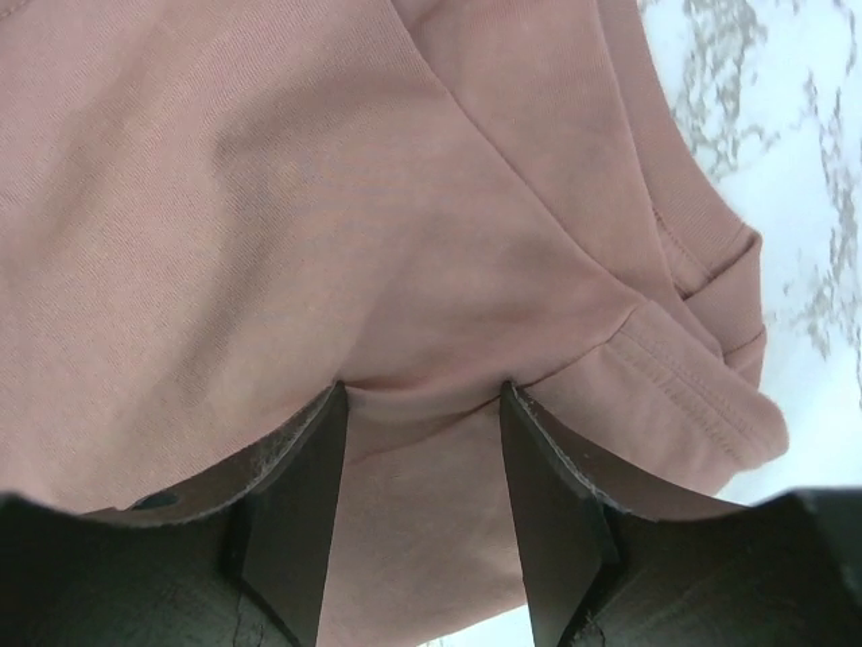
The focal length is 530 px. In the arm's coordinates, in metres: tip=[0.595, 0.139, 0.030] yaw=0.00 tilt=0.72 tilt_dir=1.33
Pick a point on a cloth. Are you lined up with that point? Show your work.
Cloth: at (420, 202)
Spot straight below the gripper: (415, 389)
Offset right in the image ~ 0.003 m
Offset up in the image ~ 0.054 m
Image right, in the arm's axes = (cos(yaw), sin(yaw)) = (cos(0.00), sin(0.00)) = (1.000, 0.000)
Image up, in the arm's axes = (-sin(yaw), cos(yaw)) = (0.000, 1.000)
Move = offset right * image right + offset up * image up = 0.003 * (1.000, 0.000) + 0.054 * (0.000, 1.000) = (0.003, 0.054) m
New position = tip + move = (0.595, 0.139) + (0.003, 0.054) = (0.598, 0.193) m
Distance to move = sqrt(0.003**2 + 0.054**2) = 0.054 m
Lined up (within 0.02 m)? 0.054 >= 0.02, so no
